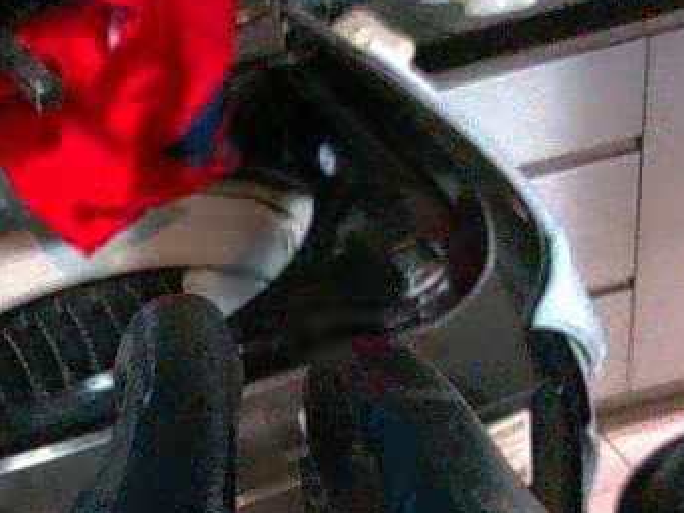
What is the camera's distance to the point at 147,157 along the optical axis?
17.70 inches

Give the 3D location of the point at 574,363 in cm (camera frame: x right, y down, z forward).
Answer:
(9.8, 4.6, 36.2)

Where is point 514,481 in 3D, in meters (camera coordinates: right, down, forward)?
(0.015, 0.020, 0.072)

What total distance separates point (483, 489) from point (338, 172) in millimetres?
477

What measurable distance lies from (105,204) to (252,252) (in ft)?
0.53

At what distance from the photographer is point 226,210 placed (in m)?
0.59

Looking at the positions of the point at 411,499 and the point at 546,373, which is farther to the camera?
the point at 546,373

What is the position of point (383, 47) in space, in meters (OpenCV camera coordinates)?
(0.022, -0.122, 0.498)

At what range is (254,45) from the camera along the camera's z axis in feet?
2.16

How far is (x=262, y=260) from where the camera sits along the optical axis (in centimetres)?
60.1

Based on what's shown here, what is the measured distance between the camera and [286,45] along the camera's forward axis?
65.8 centimetres

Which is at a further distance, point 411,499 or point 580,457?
point 580,457

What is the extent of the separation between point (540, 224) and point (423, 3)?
79.5 centimetres

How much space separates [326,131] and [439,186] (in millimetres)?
187

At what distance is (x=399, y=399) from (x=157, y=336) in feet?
0.09

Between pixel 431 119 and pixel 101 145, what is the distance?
0.564ft

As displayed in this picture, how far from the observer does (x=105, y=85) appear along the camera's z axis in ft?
1.32

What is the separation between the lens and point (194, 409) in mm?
74

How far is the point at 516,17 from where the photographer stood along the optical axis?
994mm

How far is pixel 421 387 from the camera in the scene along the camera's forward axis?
0.09 metres
